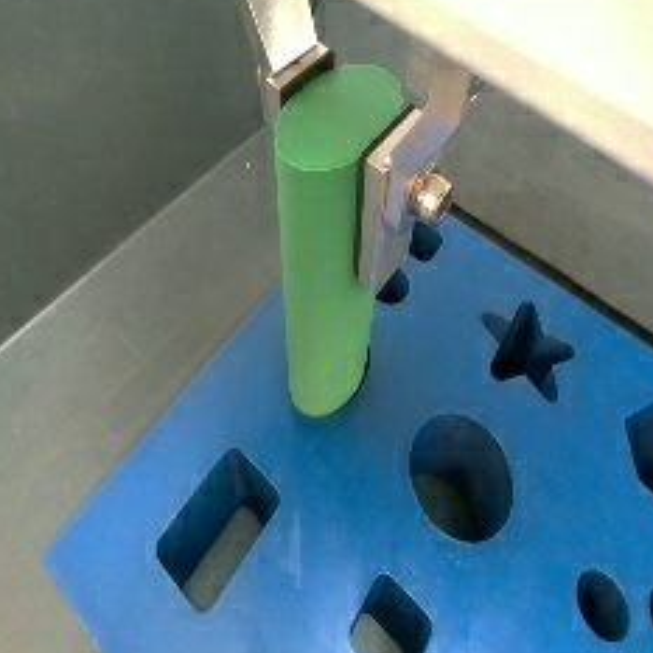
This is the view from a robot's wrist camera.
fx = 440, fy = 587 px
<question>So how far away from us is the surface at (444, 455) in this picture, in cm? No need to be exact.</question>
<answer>Close to 22 centimetres.</answer>
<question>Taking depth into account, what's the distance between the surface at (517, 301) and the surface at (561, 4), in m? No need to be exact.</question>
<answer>Close to 0.18 metres.</answer>
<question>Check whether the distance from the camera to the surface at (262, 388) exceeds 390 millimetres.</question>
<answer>No.</answer>
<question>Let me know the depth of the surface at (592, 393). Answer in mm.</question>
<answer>Looks like 206 millimetres.</answer>
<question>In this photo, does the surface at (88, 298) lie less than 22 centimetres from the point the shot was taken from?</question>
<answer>No.</answer>
